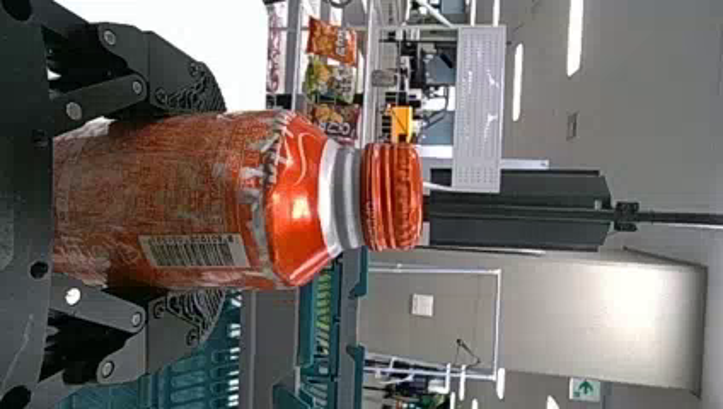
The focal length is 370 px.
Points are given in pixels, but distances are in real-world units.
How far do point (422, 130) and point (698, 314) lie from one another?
21.994 ft

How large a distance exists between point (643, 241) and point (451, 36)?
603.2cm

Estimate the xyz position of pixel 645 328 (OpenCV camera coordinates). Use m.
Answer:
(1.602, 0.707, 2.063)

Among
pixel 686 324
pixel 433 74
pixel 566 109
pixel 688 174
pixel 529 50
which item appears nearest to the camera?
pixel 686 324

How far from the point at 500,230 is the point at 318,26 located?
1135 millimetres

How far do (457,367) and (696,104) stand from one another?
2.17 meters

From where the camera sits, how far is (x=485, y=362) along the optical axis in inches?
86.43

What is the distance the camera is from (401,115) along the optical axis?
782.3cm

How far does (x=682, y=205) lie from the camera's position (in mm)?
2260

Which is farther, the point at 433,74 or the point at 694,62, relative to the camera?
the point at 433,74

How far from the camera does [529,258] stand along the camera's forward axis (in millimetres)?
2166

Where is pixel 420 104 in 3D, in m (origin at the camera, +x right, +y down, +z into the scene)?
(1.319, -2.211, 8.302)

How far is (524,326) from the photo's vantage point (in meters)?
2.17

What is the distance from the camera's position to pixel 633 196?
2736 millimetres

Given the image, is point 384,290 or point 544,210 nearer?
point 544,210

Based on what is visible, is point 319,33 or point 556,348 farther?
point 556,348

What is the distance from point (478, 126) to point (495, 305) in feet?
3.47

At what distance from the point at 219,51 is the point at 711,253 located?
2.62 metres

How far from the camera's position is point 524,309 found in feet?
7.12

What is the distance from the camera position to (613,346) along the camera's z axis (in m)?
2.09

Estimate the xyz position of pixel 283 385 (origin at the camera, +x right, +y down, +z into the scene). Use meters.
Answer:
(-0.060, 0.142, 0.285)

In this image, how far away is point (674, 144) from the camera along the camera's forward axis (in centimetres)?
238.9

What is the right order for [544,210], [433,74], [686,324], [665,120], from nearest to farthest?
[544,210] < [686,324] < [665,120] < [433,74]
